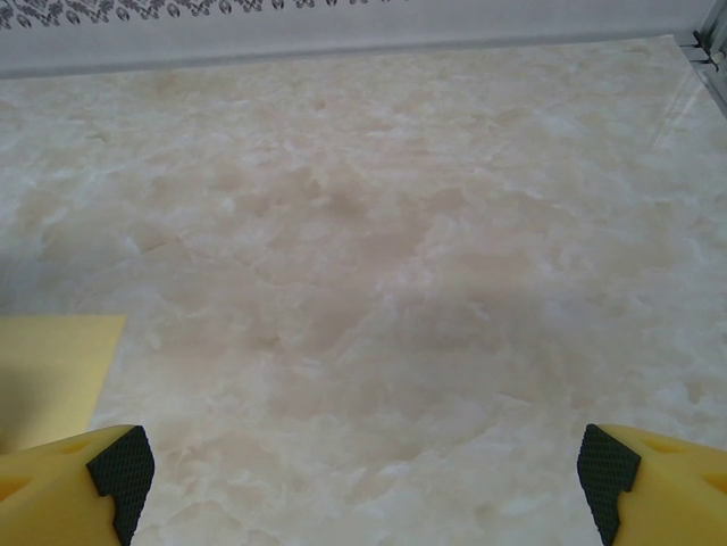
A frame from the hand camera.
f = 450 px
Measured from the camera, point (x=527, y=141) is 398 millimeters away.
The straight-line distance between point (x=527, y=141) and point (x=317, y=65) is 243 millimeters.
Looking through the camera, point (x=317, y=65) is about 487 millimeters away.
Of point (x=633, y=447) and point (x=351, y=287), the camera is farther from point (x=351, y=287).
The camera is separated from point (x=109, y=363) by 310 millimeters.
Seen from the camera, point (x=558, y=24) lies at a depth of 494 millimeters.
